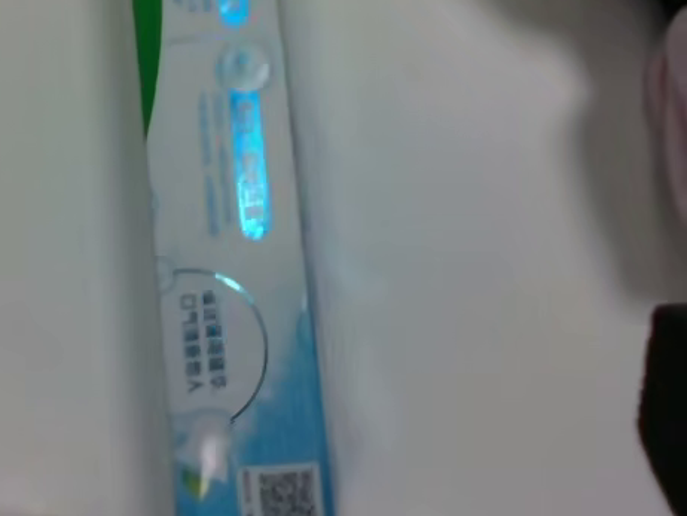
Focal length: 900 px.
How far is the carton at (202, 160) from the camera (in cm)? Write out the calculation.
Actual size ≈ 4.4 cm
Endpoints: (147, 165), (294, 153)
Size in pixels = √((294 − 147)² + (165 − 153)²) = 147 px
Distance from the camera = focal length × actual size / size in pixels = 900 × 4.4 / 147 = 26.9 cm
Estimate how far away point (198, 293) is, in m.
0.263
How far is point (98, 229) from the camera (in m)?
0.314
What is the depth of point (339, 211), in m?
0.301
